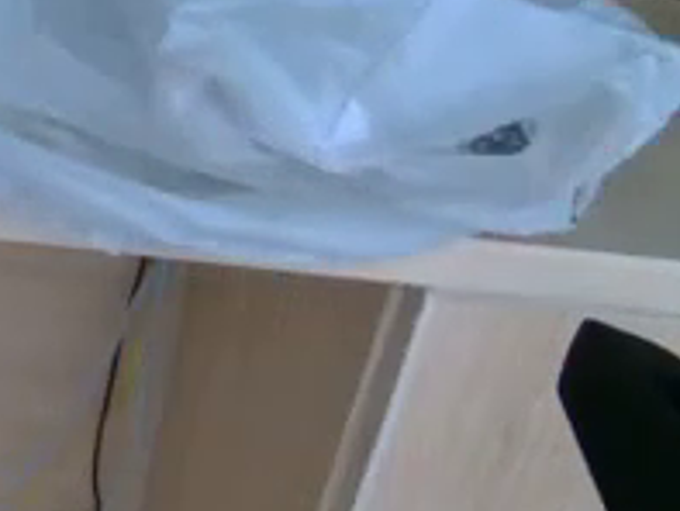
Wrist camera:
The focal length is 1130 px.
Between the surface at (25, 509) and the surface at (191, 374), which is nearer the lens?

surface at (191, 374)

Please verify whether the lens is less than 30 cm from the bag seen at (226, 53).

Yep

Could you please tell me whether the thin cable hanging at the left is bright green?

No, the thin cable at the left is dark, not bright green.

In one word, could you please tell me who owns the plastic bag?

Unknown

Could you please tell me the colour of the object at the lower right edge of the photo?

The object at the lower right edge is black.

